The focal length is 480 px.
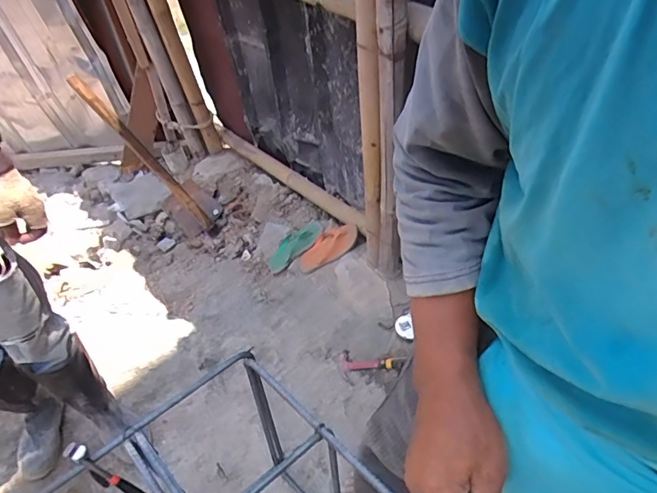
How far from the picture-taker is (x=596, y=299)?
9.31 inches

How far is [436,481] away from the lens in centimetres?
34.9

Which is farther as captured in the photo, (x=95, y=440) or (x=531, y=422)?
(x=95, y=440)

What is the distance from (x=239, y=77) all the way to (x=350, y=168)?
50.2 cm

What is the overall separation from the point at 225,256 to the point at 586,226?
4.797ft

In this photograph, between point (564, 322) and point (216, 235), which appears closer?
point (564, 322)

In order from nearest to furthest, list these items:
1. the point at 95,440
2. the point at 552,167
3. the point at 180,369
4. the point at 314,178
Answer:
1. the point at 552,167
2. the point at 95,440
3. the point at 180,369
4. the point at 314,178

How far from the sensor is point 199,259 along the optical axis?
5.261 feet

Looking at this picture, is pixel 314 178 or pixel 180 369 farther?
pixel 314 178

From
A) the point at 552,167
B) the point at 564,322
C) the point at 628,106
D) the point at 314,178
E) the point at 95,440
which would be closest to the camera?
the point at 628,106

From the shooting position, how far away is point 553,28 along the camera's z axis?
0.668ft

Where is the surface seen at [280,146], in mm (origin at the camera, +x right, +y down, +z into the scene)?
(-170, -352, 1698)

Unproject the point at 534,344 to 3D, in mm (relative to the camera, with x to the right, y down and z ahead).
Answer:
(137, 65, 321)

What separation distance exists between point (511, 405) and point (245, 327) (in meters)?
1.122

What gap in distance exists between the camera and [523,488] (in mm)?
388

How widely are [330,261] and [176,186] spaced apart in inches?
22.02

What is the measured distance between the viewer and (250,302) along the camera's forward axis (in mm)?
1489

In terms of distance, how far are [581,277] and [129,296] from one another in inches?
58.26

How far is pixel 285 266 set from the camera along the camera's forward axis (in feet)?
4.992

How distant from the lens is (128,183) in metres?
1.872

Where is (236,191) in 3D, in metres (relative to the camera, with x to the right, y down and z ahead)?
(-0.334, -0.201, 1.753)

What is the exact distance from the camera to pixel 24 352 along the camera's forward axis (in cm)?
94.3

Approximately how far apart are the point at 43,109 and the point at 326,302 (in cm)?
125.5
